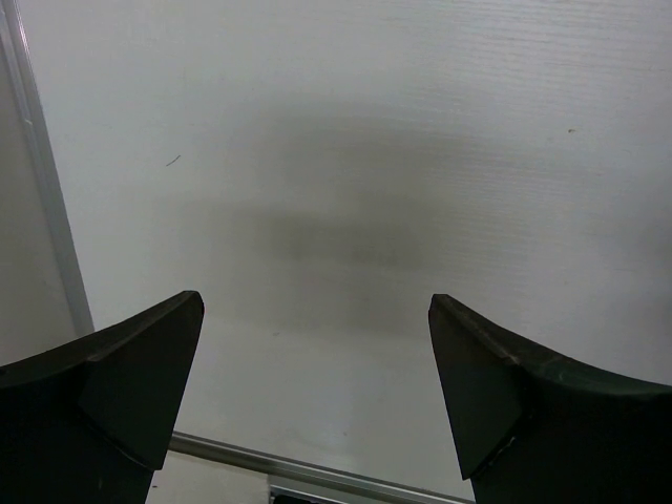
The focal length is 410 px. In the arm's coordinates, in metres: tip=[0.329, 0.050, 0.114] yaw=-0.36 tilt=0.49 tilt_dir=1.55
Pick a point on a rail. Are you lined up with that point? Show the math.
Rail: pixel (47, 200)
Going straight down, the gripper lands at: (351, 211)
Offset right in the image ≈ -0.217 m
Offset up in the image ≈ -0.007 m, after correcting for the viewing angle (in raw pixels, the point is above the landing spot)
Image right, in the arm's axes = (cos(yaw), sin(yaw)) = (cos(-0.36), sin(-0.36)) = (0.936, -0.352)
Image up, in the arm's axes = (-sin(yaw), cos(yaw)) = (0.352, 0.936)
Move = offset right × image right + offset up × image up = -0.217 × (0.936, -0.352) + (-0.007) × (0.352, 0.936) = (-0.206, 0.070) m
Goal = tip + move = (0.329, 0.050) + (-0.206, 0.070) = (0.123, 0.120) m
Distance to move = √((-0.206)² + 0.070²) = 0.218 m
Lined up (within 0.02 m)? 0.218 ≥ 0.02, so no
